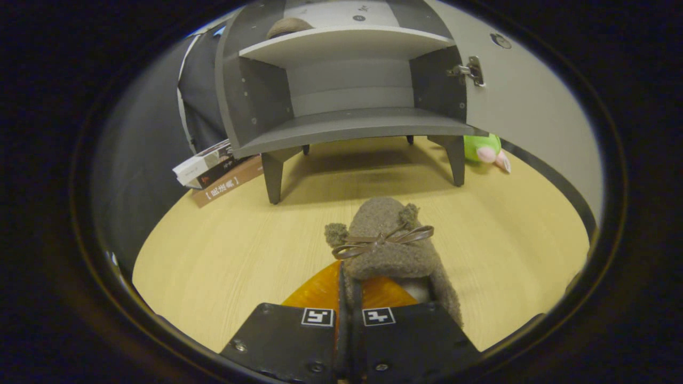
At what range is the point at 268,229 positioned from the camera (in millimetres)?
258

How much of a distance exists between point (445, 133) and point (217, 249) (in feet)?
1.384

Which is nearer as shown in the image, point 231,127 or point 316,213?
point 231,127

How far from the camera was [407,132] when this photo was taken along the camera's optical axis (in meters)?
0.210

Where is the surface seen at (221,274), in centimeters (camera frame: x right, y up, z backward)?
(-18.4, -13.6, -17.2)

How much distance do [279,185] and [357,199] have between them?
14.9 cm

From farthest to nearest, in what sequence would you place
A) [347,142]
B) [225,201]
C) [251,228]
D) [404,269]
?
[347,142], [225,201], [251,228], [404,269]

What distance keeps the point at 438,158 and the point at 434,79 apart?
0.833ft

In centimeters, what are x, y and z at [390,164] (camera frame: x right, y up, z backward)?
(10.9, 8.4, -41.3)

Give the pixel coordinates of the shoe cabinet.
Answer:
(347, 125)

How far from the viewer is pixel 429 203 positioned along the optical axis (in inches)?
10.66

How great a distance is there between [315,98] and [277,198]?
1.078 feet

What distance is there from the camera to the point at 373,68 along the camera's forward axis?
339 millimetres

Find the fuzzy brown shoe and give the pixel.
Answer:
(387,245)

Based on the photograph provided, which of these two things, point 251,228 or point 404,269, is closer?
point 404,269

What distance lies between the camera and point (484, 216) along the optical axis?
0.221 meters

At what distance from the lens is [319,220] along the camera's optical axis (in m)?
0.267

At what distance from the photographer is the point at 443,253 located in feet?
0.588

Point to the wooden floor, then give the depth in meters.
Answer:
(224,250), 0.214 meters

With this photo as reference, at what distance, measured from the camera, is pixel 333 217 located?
268 mm
